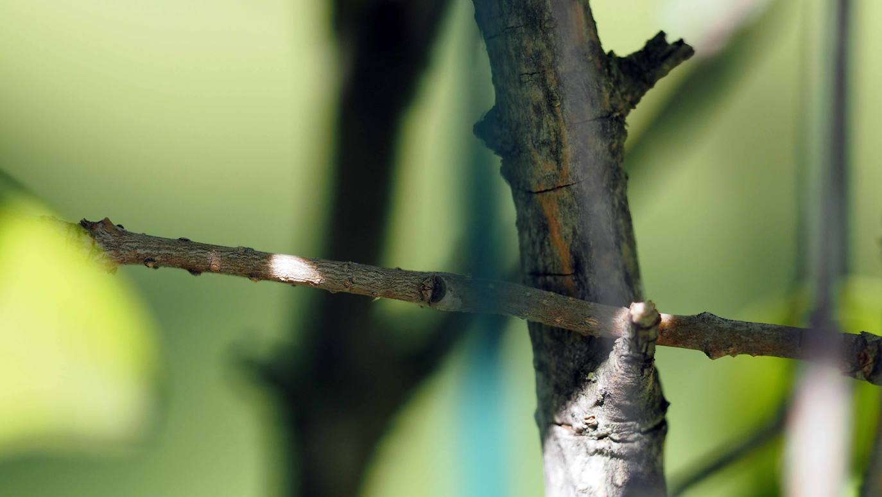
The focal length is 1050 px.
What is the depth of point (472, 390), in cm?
27.3
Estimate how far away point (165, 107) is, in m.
0.243
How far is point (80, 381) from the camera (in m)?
0.246
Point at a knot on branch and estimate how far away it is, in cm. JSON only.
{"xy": [644, 69], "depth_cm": 20.4}
